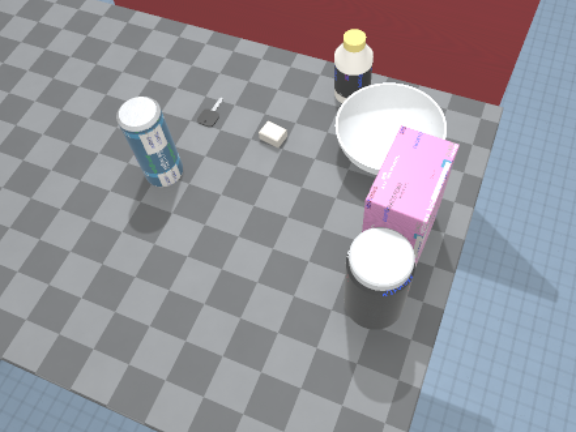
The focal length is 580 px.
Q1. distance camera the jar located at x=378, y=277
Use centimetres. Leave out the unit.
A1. 57.2

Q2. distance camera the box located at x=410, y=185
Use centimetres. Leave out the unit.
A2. 58.8

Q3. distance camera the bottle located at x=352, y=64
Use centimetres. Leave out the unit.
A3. 77.4

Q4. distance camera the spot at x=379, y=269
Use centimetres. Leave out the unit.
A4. 57.5

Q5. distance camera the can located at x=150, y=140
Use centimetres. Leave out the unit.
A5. 70.2

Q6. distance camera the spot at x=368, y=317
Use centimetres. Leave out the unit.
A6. 64.6

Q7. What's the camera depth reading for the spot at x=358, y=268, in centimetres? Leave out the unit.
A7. 57.8

